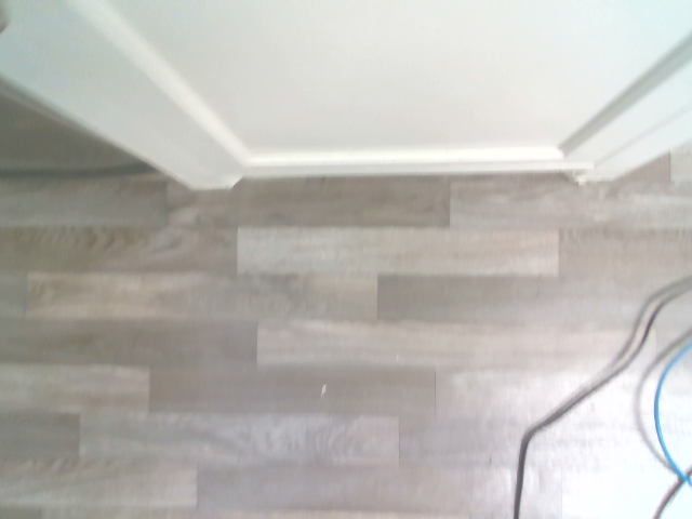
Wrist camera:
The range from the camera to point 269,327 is 92.5 centimeters.
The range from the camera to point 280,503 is 91.9 centimeters.
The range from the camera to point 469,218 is 92.0 centimeters.
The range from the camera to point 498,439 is 91.0 centimeters.
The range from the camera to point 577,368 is 90.9 centimeters.
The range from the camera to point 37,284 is 93.8 centimeters.
